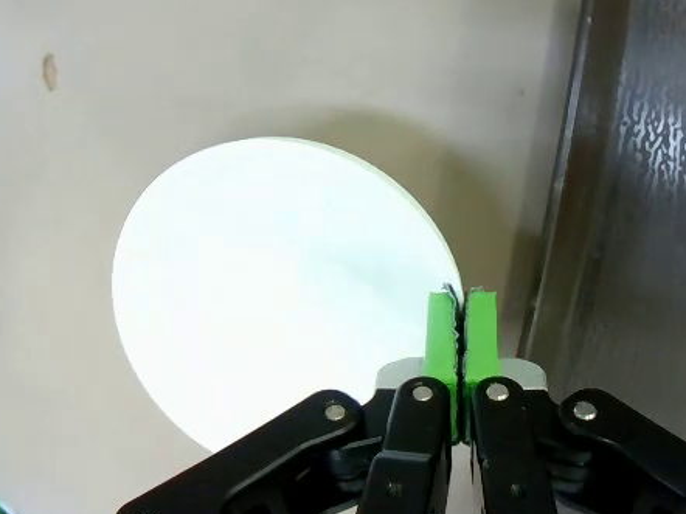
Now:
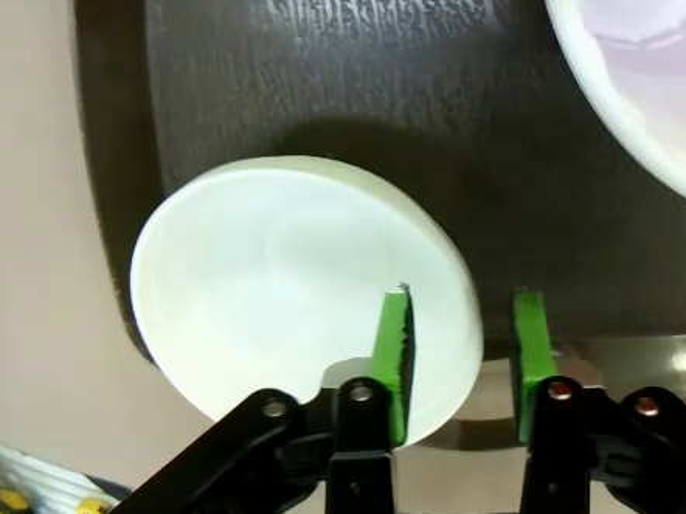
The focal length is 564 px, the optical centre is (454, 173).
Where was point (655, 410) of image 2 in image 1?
on the gripper
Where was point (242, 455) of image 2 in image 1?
on the gripper
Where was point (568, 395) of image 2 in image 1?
on the gripper
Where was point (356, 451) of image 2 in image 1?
on the gripper
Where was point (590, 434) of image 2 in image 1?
on the gripper
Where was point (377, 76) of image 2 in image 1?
out of view
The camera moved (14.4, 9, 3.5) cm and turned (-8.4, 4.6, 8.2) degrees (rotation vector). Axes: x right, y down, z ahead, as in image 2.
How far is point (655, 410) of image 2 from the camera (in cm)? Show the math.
Match in image 1: it moves with the camera, so can't triangulate
Depth by eye ≈ 9.5 cm
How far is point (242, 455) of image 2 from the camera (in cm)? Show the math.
Match in image 1: it moves with the camera, so can't triangulate
Depth by eye ≈ 8.4 cm
